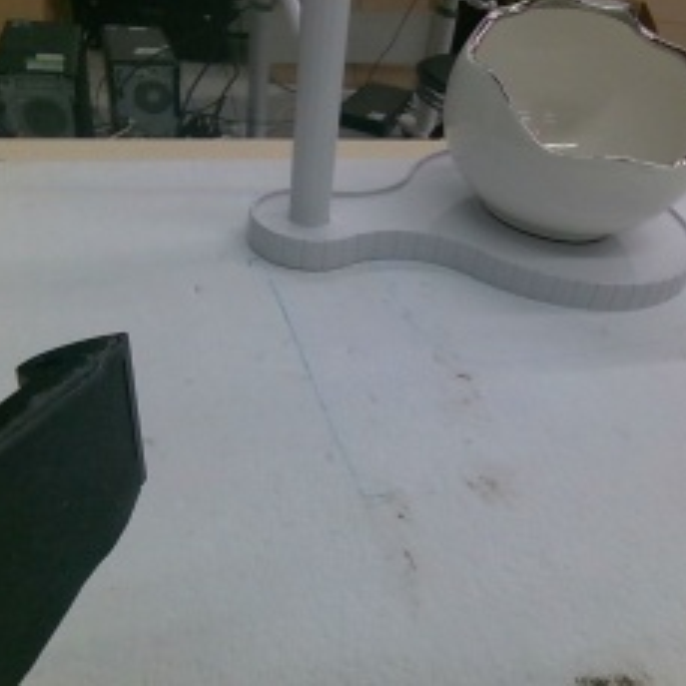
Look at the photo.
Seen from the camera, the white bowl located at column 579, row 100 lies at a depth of 37.2 cm.
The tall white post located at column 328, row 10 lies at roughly 26.6 cm from the camera.
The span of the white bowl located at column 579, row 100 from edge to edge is 13.3 cm.
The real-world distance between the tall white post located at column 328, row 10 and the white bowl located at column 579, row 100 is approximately 17.2 cm.
